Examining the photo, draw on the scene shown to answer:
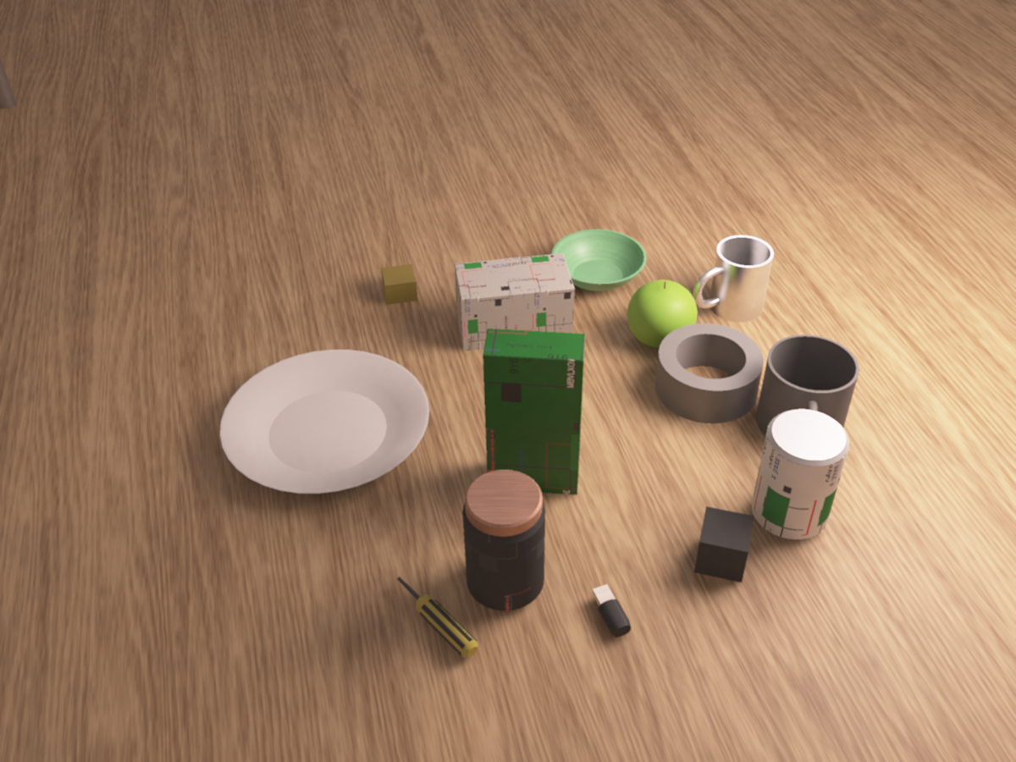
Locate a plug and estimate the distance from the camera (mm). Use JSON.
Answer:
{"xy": [611, 611], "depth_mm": 940}

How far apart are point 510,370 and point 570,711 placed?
0.987ft

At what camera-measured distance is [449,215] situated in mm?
1452

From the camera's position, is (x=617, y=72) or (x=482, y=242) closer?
(x=482, y=242)

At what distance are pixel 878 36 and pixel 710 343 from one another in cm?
97.7

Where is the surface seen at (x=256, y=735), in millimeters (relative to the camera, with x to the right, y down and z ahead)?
(-207, 292, 873)

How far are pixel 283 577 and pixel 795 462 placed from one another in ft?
1.59

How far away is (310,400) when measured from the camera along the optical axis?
46.05 inches

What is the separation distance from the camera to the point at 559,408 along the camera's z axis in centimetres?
98.8

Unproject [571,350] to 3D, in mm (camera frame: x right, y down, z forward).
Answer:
(57, -27, 957)

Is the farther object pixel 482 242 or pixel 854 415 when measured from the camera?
pixel 482 242

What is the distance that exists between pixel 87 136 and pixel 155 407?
0.66m

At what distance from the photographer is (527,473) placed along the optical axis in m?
1.05

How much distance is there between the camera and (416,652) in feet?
3.05

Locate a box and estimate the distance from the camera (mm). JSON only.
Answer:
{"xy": [534, 405], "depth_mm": 989}

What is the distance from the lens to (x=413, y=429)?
3.651 feet

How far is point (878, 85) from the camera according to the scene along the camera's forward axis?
5.661 ft

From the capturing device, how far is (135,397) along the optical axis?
3.883ft

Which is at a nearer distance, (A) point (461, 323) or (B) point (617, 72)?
(A) point (461, 323)
